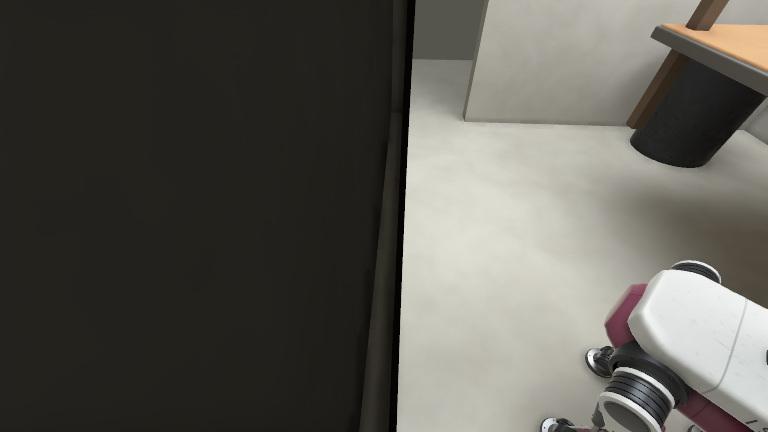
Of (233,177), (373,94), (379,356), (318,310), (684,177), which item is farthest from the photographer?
(684,177)

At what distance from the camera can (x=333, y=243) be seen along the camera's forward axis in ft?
1.396

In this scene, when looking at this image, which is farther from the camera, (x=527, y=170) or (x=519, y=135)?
(x=519, y=135)

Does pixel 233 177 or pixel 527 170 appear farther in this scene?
pixel 527 170

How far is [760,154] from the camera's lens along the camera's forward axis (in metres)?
1.992

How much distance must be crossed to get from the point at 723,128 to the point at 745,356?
186.8 centimetres

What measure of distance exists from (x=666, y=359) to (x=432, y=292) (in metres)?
0.777

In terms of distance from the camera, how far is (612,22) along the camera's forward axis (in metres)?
1.807

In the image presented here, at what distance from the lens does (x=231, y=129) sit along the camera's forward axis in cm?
15.8

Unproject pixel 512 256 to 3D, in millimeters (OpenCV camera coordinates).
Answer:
(599, 189, 1397)

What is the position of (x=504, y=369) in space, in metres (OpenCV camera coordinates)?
(0.422, 0.537, 1.048)

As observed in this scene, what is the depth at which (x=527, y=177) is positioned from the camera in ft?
5.970

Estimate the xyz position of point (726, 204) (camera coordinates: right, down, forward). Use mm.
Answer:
(1883, -63, 1647)

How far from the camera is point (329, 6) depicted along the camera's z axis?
34.6 centimetres

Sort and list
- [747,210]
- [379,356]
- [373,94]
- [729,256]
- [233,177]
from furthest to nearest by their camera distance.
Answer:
[747,210], [729,256], [379,356], [373,94], [233,177]

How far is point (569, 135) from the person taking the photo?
216.8 cm

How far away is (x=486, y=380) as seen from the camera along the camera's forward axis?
40.29 inches

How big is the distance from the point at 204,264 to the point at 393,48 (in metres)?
2.292

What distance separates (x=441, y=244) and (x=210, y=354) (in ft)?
4.436

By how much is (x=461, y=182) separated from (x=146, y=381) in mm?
1783

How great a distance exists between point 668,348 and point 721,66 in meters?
1.065

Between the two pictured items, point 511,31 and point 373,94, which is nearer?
point 373,94

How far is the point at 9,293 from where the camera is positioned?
2.75 inches
